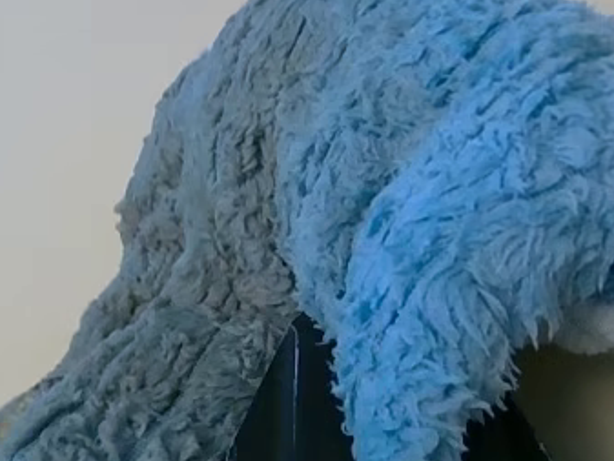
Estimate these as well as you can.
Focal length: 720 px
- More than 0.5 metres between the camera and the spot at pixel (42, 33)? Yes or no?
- No.
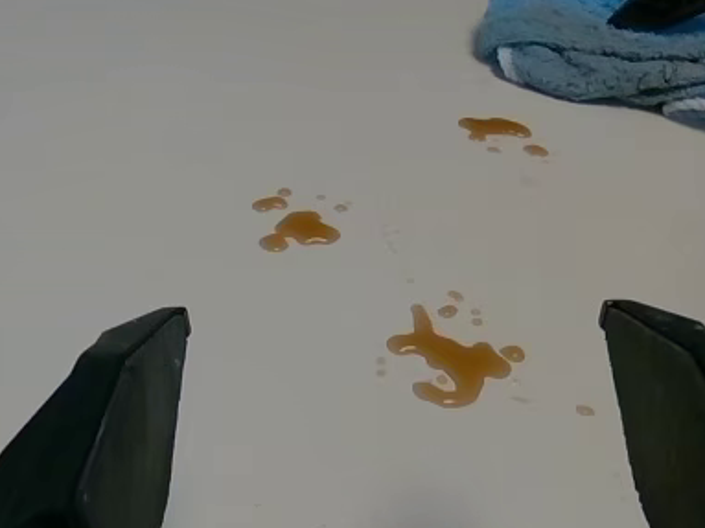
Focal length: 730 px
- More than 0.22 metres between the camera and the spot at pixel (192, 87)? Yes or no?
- Yes.
